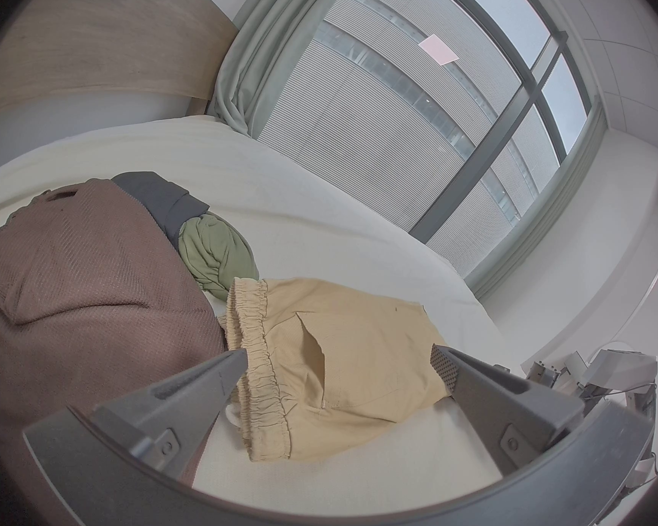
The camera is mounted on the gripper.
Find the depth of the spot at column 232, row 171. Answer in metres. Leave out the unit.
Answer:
0.458
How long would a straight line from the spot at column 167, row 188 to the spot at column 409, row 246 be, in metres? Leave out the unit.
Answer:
1.004
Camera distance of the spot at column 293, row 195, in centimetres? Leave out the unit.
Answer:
56.5
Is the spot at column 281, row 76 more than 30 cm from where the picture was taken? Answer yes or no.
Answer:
yes
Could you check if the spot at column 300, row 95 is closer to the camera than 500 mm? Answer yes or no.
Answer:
no
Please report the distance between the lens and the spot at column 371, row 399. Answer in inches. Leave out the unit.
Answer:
7.3
